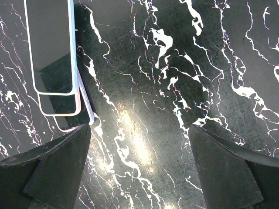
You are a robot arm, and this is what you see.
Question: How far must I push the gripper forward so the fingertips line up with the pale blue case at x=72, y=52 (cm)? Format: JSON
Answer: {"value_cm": 14.2}

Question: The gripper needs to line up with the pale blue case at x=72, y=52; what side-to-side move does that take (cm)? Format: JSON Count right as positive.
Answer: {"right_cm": -9.9}

